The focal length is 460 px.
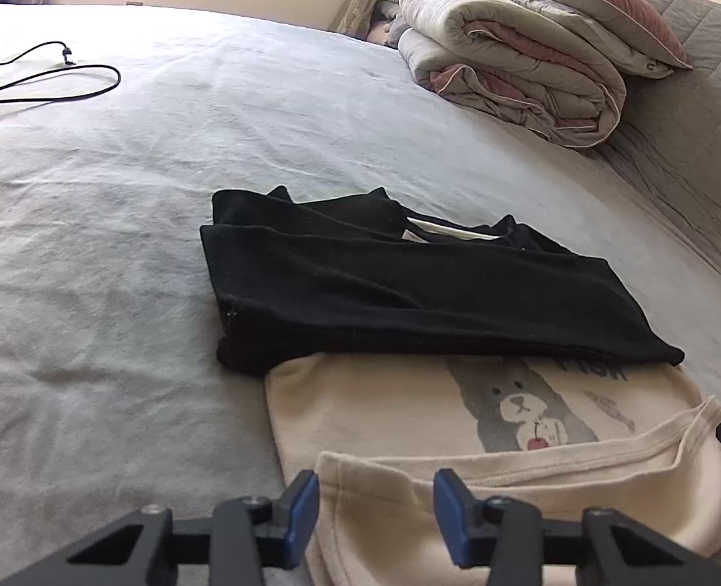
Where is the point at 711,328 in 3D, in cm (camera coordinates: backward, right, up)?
(-50.1, 47.9, -2.7)

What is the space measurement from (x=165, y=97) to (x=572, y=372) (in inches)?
19.47

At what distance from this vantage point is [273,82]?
615 mm

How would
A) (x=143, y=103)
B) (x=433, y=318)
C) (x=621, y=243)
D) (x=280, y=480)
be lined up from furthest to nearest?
(x=621, y=243)
(x=143, y=103)
(x=433, y=318)
(x=280, y=480)

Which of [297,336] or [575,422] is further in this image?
[575,422]

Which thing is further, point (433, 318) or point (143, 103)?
point (143, 103)

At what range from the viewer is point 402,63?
111.6cm

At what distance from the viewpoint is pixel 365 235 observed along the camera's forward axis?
32.4 cm

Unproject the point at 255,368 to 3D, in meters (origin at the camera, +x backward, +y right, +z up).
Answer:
(-0.210, -0.049, -0.034)

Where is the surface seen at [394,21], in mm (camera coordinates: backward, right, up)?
(-1591, 123, 1074)

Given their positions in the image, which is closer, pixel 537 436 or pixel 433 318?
pixel 537 436

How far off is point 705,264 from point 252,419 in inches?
33.77

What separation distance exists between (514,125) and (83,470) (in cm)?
100.6

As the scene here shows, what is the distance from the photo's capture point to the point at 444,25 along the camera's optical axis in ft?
2.69

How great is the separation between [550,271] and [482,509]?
324 millimetres

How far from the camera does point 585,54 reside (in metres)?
0.86

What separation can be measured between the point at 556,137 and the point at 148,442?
41.22 inches

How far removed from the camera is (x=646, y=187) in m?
0.91

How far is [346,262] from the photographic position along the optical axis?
28.8 cm

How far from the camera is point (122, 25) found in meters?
0.79

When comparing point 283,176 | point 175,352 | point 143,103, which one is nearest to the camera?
point 175,352

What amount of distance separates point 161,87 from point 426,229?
0.37 meters

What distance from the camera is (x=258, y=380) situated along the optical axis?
21.0 cm
